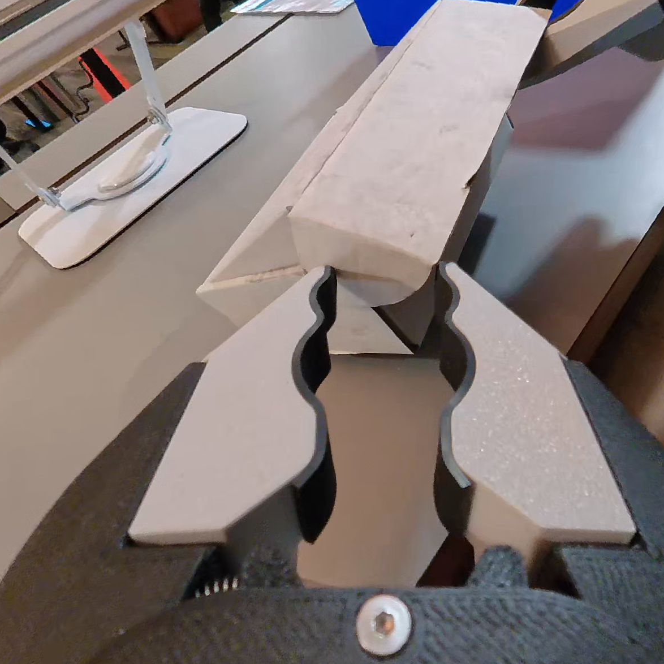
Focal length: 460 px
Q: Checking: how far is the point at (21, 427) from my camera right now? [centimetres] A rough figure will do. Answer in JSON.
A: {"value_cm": 31}
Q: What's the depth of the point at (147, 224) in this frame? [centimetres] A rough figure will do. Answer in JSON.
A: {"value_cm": 41}
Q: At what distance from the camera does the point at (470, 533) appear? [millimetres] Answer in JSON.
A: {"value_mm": 75}
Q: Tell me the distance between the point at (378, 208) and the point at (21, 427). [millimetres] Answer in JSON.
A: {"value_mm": 278}
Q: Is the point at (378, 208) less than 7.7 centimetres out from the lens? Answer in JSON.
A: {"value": false}
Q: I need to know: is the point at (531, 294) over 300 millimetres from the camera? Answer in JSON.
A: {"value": false}
